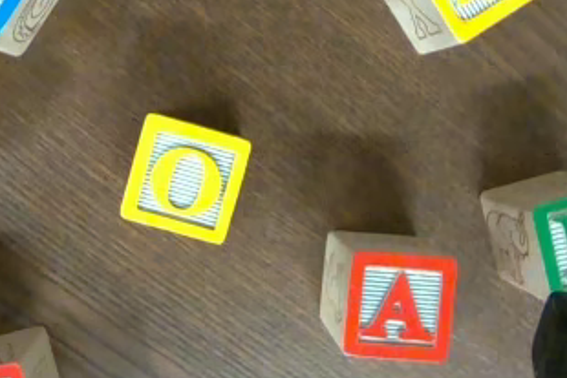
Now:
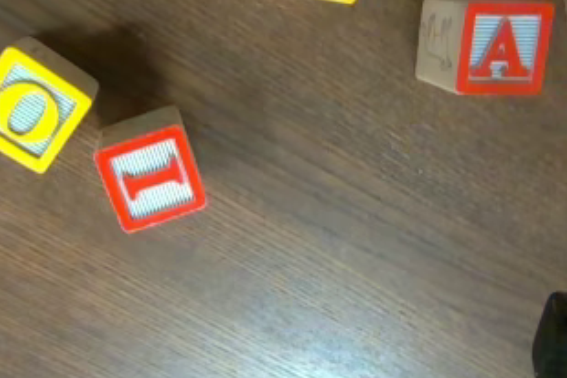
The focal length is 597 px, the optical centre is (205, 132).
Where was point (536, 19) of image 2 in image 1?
[438, 275]
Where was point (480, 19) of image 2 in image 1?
[370, 271]
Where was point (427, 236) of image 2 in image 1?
out of view
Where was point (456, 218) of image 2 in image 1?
out of view
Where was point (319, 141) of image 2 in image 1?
out of view
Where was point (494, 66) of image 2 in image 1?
[390, 326]
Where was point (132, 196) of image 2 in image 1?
out of view
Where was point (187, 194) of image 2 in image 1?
out of view
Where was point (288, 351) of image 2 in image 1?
out of view
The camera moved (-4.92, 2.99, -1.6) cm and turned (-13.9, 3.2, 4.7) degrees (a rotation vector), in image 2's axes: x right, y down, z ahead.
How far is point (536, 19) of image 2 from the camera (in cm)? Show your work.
In image 1: (438, 275)
Lens distortion: small
With the camera's turn undone = (438, 275) rotated by (13.9, -3.2, -4.7) degrees = (400, 109)
Disparity in x = 400 - 536 = -136 px
Pixels from centre = 400 - 205 = 195 px
Depth = (focal length * move right - pixels from centre * move ahead) / disparity = (597 * (-4.92) - 195 * (-1.6)) / (-136) = (-2937.24 - (-312)) / (-136) = -2625.24 / (-136) = 19.3 cm
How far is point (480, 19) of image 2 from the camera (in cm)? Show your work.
In image 1: (370, 271)
Lens distortion: small
With the camera's turn undone = (370, 271) rotated by (13.9, -3.2, -4.7) degrees = (336, 111)
Disparity in x = 336 - 480 = -144 px
Pixels from centre = 336 - 205 = 131 px
Depth = (focal length * move right - pixels from centre * move ahead) / disparity = (597 * (-4.92) - 131 * (-1.6)) / (-144) = (-2937.24 - (-209.6)) / (-144) = -2727.64 / (-144) = 18.9 cm
